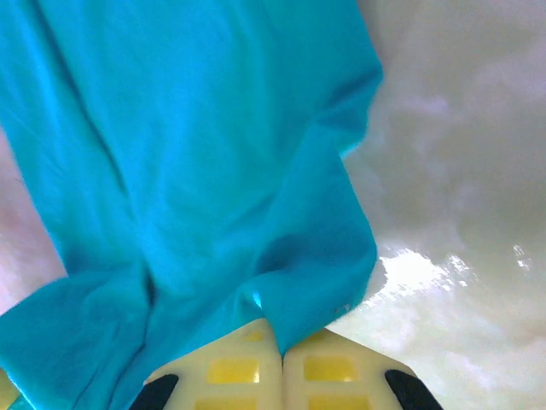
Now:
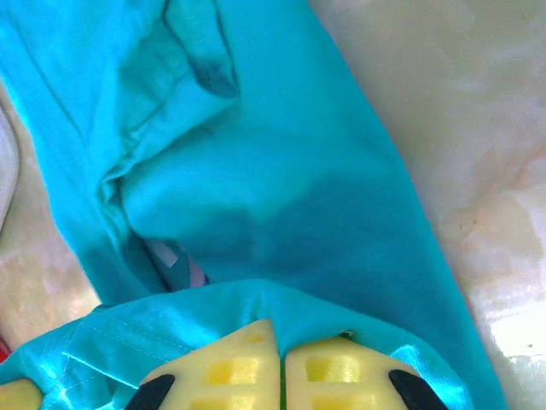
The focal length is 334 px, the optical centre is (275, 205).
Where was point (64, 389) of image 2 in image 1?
out of view
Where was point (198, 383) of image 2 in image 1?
on the gripper
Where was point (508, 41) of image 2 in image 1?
out of view
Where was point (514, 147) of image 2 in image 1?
out of view
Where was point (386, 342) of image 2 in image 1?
moved
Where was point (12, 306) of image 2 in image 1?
out of view
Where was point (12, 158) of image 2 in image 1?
out of view
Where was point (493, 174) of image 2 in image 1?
out of view
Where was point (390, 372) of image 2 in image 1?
on the gripper
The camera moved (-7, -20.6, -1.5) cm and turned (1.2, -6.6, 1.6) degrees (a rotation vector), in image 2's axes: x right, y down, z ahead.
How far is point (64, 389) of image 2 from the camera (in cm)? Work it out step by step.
Same point in image 1: out of view, so can't triangulate
Depth by eye ≈ 15.7 cm
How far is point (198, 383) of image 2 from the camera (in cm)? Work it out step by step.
Same point in image 1: it moves with the camera, so can't triangulate
Depth by eye ≈ 6.2 cm
